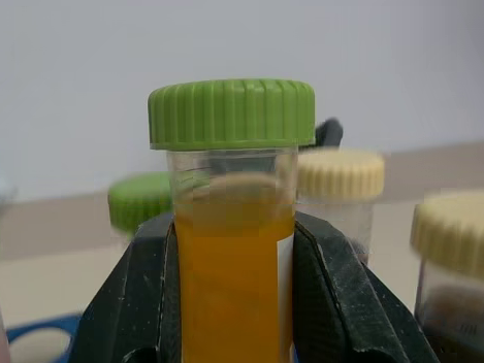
the way the cream cap at (469, 233) has to move sideways to be horizontally centred in the shot: left.
In this photo, the way the cream cap at (469, 233) must go, left or right, to reach the green cap at (224, 114) is left.
For the green cap at (224, 114) versus the cream cap at (469, 233) in the camera frame, the vertical direction is up.
